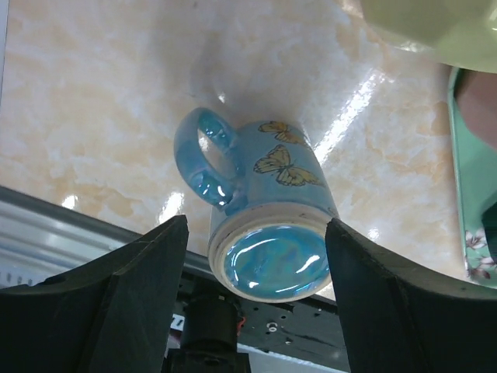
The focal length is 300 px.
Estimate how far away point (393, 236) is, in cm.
32.5
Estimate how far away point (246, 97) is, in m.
0.236
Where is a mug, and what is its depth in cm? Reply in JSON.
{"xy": [273, 210], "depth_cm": 15.9}
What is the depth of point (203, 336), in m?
0.312
